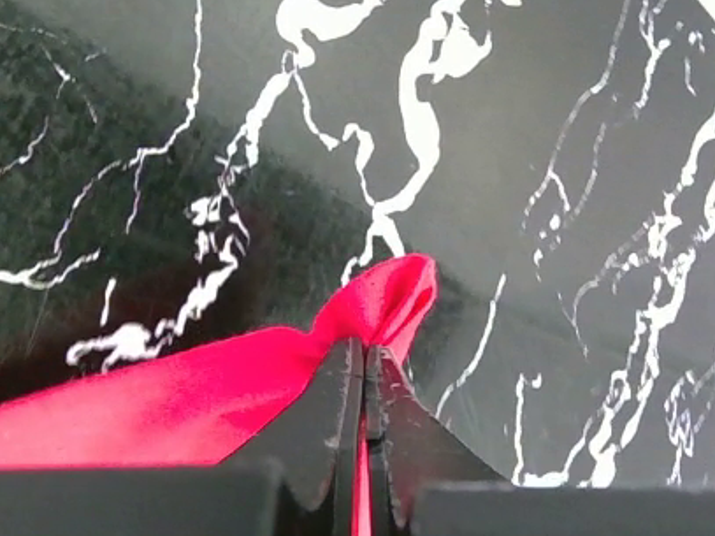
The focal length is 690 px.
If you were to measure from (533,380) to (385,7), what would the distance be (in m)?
0.137

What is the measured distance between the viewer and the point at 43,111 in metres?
0.162

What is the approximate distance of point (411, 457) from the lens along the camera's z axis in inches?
3.33

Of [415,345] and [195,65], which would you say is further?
[415,345]

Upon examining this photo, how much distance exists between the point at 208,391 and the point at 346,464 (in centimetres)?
10.1

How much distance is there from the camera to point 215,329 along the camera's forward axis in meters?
0.190

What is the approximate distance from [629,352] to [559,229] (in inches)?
2.58

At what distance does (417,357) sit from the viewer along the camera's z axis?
22.1 centimetres

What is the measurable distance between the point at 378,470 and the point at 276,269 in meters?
0.119

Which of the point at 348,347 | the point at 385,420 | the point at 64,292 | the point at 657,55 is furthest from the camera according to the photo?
the point at 657,55

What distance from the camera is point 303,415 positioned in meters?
0.100

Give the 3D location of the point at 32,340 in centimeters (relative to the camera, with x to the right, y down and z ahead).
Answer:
(-8.0, 1.8, 16.9)

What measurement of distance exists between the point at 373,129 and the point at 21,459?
0.126 meters

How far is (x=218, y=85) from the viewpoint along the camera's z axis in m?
0.179

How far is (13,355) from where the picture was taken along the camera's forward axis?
168 mm

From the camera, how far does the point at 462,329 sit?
22.8 cm

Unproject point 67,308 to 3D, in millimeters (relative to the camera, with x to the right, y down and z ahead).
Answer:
(-72, 10, 172)

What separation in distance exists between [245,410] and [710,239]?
0.208 m

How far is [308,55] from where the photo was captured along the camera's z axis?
189mm

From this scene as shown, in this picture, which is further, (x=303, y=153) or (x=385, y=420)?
(x=303, y=153)

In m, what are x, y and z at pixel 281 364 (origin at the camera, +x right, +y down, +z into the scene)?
(-0.020, 0.026, 0.182)

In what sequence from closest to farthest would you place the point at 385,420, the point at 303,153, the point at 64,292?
the point at 385,420 → the point at 64,292 → the point at 303,153

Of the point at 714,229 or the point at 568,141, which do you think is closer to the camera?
the point at 568,141
